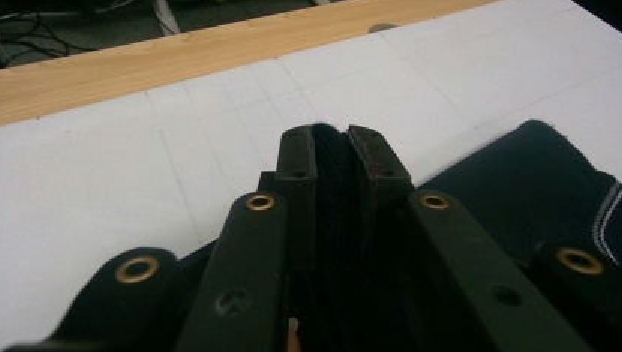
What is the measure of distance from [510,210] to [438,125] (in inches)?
3.62

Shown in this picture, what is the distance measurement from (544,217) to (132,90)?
351mm

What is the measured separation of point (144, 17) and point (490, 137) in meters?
1.55

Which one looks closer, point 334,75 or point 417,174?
point 417,174

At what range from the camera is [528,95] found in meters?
0.31

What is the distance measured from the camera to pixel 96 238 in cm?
19.8

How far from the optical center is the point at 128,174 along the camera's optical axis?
224 mm

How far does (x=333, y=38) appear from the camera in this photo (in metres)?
0.37

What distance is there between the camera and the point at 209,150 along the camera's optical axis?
0.794ft

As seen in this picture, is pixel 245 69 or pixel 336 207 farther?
pixel 245 69

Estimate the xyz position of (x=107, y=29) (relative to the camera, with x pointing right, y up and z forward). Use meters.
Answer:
(-0.830, 0.599, 1.315)

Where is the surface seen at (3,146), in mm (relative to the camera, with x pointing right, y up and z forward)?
(-218, 21, 230)

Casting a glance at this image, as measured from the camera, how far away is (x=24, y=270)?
0.18 m

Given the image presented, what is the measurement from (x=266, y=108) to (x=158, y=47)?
16.0cm

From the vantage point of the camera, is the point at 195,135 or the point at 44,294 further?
the point at 195,135

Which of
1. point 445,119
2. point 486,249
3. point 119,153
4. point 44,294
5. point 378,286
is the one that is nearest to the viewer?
point 486,249

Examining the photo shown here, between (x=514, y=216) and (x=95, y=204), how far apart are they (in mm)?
280

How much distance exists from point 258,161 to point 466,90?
21.1cm

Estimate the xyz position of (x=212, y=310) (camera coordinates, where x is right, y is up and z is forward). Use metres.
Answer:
(-0.015, -0.021, 0.049)

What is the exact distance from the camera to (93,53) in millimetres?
326

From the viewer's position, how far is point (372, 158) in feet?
0.31

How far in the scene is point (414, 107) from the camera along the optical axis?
289 mm

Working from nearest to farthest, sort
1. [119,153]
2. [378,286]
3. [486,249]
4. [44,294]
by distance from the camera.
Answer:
[486,249] → [378,286] → [44,294] → [119,153]
